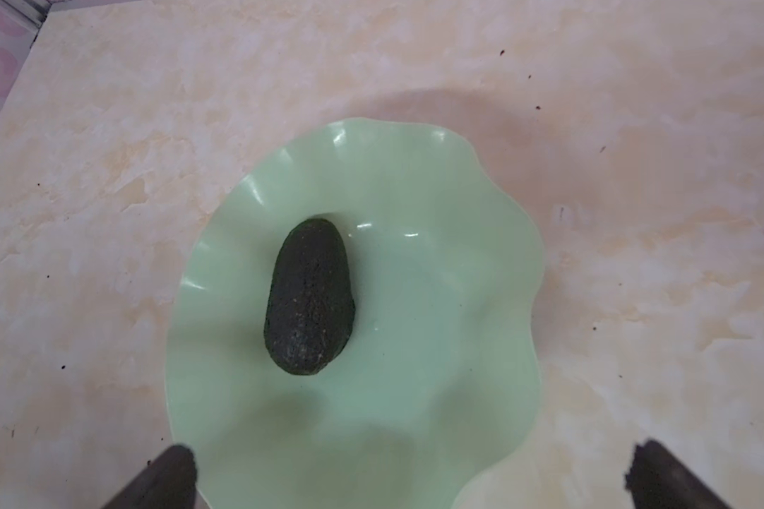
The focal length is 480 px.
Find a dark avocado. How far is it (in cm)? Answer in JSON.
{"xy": [311, 306], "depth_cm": 28.3}
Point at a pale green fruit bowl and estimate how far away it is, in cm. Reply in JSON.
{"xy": [339, 458], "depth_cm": 27.7}
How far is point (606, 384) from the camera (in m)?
0.26
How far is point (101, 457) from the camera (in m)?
0.35
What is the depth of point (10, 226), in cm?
48.1
